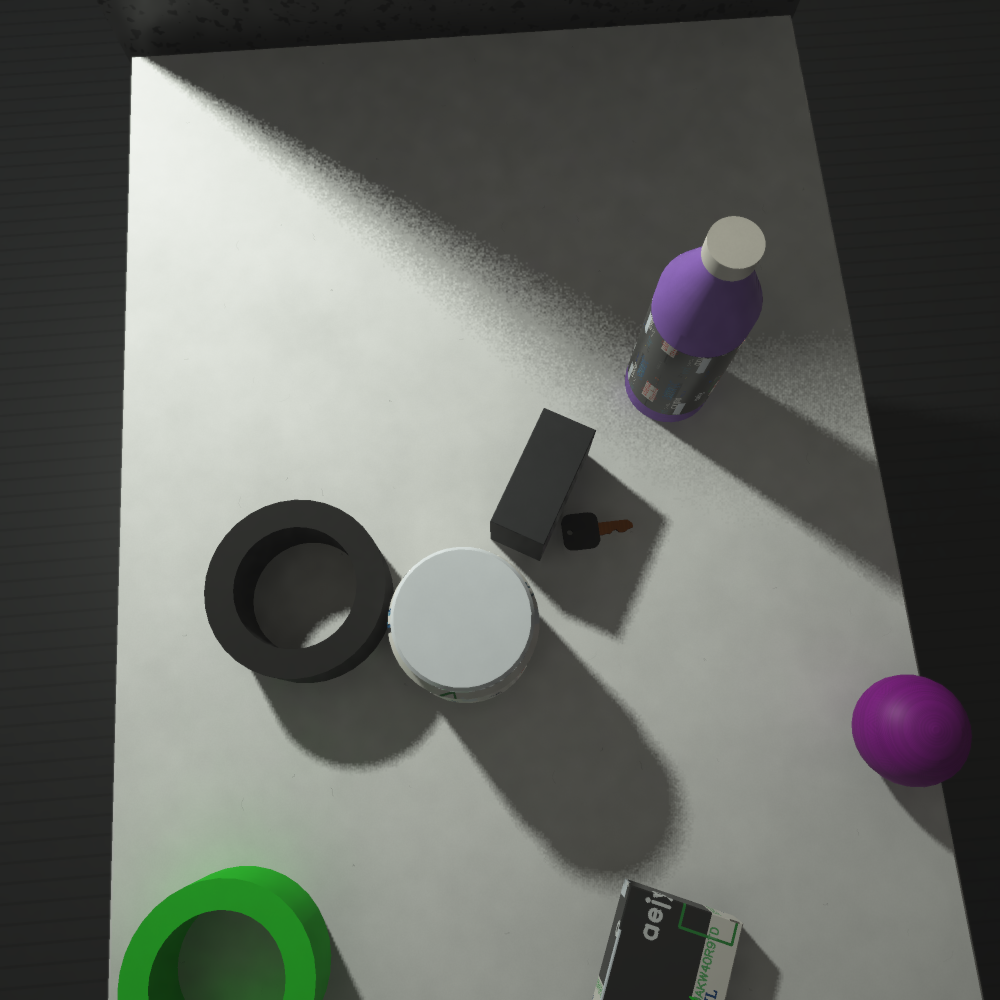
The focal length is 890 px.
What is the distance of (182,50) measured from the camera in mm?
722

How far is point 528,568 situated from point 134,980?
331 mm

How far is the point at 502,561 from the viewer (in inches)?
20.01

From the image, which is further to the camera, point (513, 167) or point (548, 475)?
point (513, 167)

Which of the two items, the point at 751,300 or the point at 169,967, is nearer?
the point at 751,300

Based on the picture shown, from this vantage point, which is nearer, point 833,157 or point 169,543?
point 169,543

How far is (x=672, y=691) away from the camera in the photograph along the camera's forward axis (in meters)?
0.58

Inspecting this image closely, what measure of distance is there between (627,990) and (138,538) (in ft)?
1.38

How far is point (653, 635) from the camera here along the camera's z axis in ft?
1.94

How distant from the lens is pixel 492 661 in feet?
1.62

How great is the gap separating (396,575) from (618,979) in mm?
279

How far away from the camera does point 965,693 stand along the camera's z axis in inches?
53.00

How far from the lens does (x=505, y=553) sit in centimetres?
60.6

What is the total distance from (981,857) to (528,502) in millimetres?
1119

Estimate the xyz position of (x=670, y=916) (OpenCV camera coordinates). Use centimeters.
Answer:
(10.0, 24.5, 52.6)

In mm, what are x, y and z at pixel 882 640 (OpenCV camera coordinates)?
(254, 93, 592)

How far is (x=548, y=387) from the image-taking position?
2.087 feet
